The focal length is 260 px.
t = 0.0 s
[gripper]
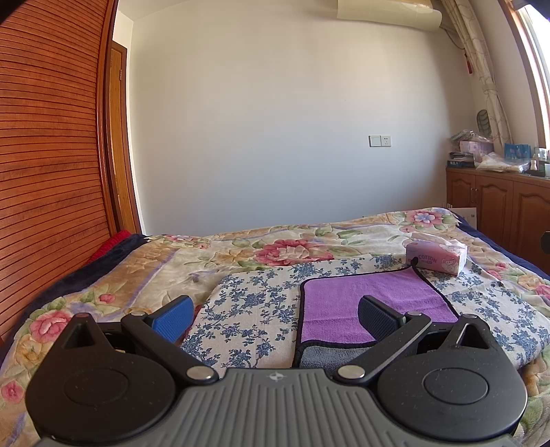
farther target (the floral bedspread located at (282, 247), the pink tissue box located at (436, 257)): the floral bedspread
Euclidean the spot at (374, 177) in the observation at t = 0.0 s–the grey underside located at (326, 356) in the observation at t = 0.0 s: 1698 mm
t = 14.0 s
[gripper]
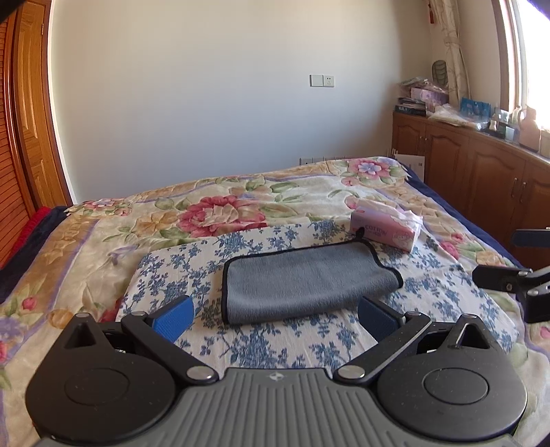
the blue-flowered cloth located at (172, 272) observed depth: 497 mm
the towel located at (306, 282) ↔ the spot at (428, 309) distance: 219 mm
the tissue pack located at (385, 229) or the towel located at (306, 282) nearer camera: the towel
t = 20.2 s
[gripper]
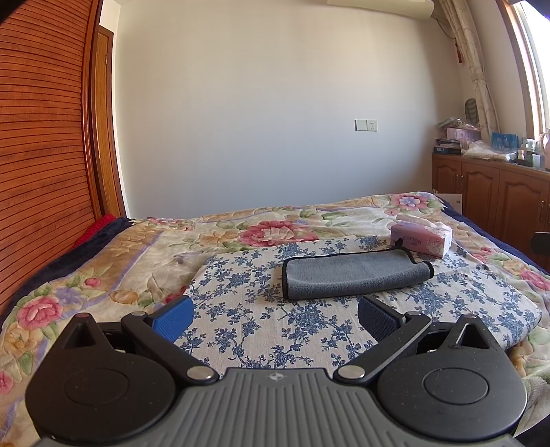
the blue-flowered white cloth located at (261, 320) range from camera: 401 mm
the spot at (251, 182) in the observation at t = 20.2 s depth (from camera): 1820 mm
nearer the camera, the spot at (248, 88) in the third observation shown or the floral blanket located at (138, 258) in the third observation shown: the floral blanket located at (138, 258) in the third observation shown
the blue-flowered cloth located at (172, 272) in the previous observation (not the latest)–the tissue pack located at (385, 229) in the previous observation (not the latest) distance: 460 mm
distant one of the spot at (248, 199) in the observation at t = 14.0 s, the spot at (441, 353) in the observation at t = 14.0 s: the spot at (248, 199) in the observation at t = 14.0 s
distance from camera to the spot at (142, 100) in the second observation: 1316 mm
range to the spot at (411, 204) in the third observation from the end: 1796 mm
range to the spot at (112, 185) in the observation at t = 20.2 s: 1649 mm
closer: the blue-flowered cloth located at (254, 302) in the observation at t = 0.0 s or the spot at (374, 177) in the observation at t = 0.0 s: the blue-flowered cloth located at (254, 302) in the observation at t = 0.0 s
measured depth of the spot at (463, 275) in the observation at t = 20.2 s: 435 mm
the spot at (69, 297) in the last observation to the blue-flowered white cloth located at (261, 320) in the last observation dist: 461 mm
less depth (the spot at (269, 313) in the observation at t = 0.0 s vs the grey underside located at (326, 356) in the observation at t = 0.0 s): the grey underside located at (326, 356) in the observation at t = 0.0 s
